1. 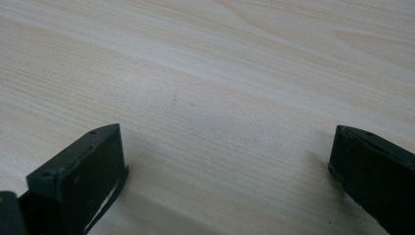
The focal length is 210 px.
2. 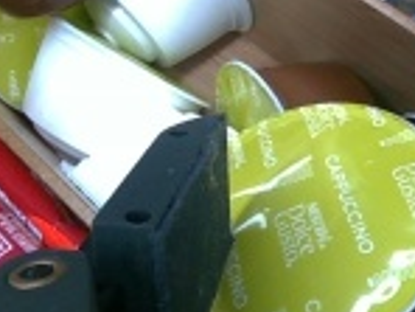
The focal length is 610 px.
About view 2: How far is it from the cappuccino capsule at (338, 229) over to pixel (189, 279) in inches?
1.3 inches

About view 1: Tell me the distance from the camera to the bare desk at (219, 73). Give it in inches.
4.9 inches

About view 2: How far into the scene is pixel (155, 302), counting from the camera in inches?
2.7 inches

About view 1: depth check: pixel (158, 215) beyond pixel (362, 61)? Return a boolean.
false

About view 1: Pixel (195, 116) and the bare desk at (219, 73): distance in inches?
1.2 inches

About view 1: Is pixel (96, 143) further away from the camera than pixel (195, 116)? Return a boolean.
false

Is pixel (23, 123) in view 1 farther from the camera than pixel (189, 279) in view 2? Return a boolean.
true

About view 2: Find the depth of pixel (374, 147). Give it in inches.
4.2 inches

